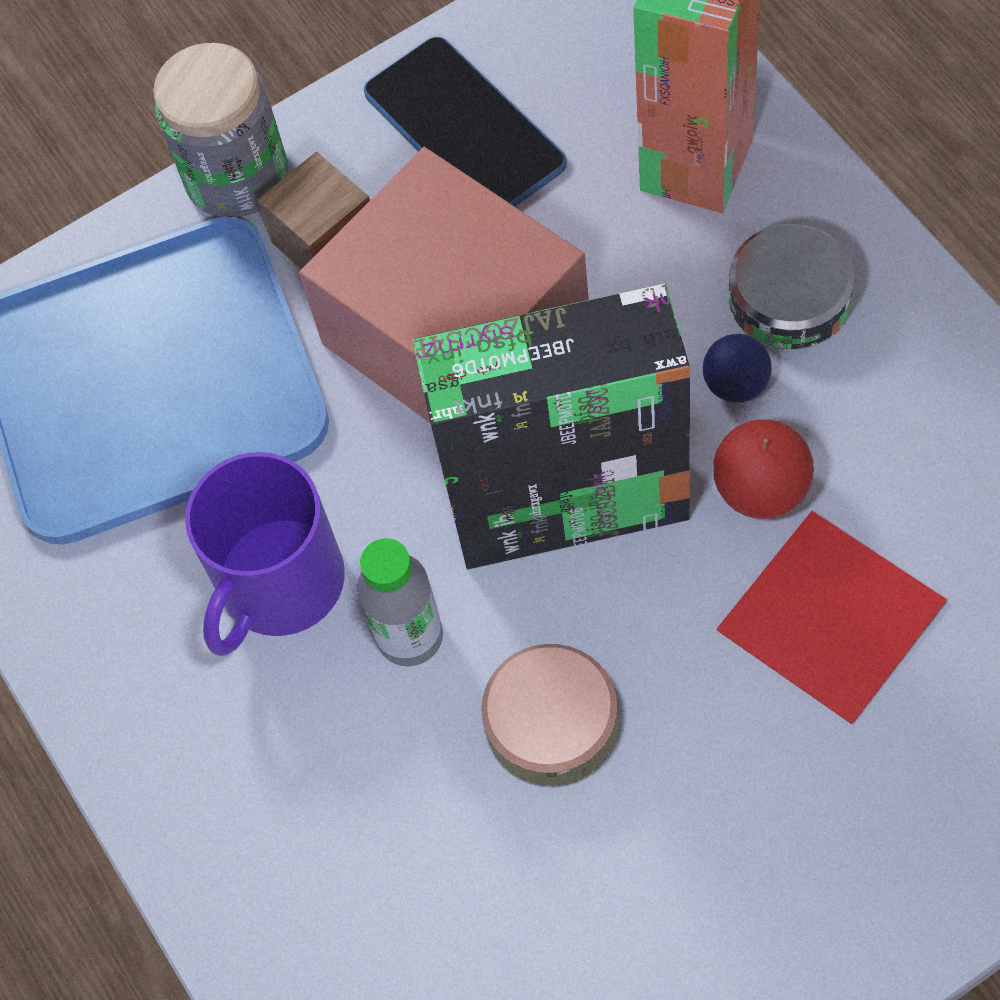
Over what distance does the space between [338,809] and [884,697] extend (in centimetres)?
35.3

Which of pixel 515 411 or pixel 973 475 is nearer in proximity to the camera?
pixel 515 411

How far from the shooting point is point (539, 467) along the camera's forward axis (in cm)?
121.2

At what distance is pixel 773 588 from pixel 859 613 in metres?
0.057

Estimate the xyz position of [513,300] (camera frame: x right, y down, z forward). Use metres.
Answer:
(0.009, -0.130, 1.297)

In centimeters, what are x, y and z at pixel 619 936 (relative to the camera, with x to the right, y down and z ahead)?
(7.3, 26.5, 121.0)

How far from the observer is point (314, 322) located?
141.7 cm

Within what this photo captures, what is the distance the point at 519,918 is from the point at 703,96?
21.45 inches

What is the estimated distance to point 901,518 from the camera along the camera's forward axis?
4.309 ft

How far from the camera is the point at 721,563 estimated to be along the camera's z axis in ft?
4.299

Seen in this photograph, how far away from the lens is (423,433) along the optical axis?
1.371 metres

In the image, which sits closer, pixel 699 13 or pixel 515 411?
pixel 515 411

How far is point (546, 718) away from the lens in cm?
123.7

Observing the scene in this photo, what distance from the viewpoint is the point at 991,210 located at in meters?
2.471

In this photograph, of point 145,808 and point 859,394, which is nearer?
point 145,808

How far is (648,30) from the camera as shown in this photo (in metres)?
1.274

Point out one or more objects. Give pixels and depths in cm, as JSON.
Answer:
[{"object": "box", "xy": [561, 424], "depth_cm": 116.9}, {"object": "jar", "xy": [219, 128], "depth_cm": 136.5}]

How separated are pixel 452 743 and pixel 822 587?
0.854 ft
